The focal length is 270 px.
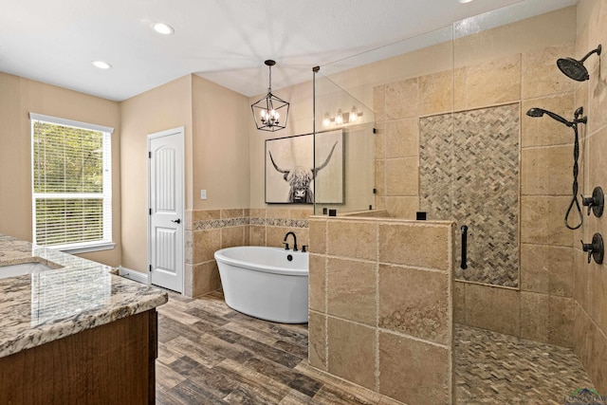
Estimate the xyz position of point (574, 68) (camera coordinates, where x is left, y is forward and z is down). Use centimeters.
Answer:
(-169, 171, -84)

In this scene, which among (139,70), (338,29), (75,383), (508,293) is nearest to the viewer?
(75,383)

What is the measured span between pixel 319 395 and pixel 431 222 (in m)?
1.23

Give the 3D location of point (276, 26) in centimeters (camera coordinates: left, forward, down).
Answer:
(23, 233, -150)

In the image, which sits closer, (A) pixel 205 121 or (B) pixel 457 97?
(B) pixel 457 97

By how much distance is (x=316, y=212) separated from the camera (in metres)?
2.04

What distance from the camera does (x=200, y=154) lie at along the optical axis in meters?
3.31

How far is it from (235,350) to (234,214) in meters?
1.94

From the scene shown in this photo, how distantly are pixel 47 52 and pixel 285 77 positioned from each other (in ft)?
7.93

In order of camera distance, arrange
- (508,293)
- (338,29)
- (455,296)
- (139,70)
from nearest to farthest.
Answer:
(455,296) < (508,293) < (338,29) < (139,70)

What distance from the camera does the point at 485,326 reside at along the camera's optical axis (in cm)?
207

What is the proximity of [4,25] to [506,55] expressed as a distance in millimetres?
4017

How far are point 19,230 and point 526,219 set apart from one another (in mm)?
5106

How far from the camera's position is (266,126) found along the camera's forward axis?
3385 mm

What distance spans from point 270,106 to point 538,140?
2.62 m

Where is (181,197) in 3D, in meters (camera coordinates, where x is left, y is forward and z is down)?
(1.48, 3.32, -0.06)

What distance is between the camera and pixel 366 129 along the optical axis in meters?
2.50

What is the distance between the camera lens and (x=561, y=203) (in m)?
1.85

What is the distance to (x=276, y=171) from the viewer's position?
145 inches

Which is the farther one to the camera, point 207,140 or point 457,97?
point 207,140

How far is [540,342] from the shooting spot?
1.89 meters

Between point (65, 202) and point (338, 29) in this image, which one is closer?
point (338, 29)

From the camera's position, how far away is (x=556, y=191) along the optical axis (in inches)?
73.0
